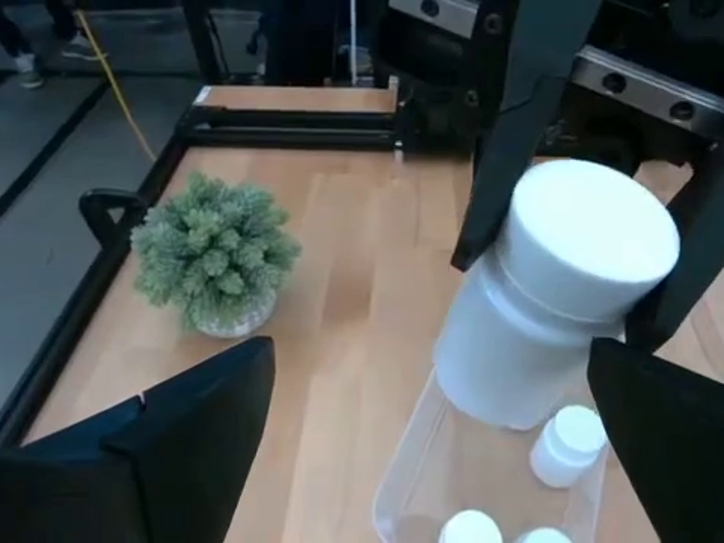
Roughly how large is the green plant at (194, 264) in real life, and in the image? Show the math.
Real span ≈ 13.6 cm
Edges: (151, 302), (271, 199)
Span in pixels = √((271 − 151)² + (302 − 199)²) = 158 px
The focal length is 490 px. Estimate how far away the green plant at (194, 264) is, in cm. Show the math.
Depth = focal length × real span / span in pixels = 490 × 13.6 / 158 = 42.2 cm
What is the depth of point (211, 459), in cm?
7.9
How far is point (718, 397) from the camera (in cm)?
7.5
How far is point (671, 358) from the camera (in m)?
0.457
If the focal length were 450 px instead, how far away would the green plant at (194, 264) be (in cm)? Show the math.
Depth = focal length × real span / span in pixels = 450 × 13.6 / 158 = 38.7 cm
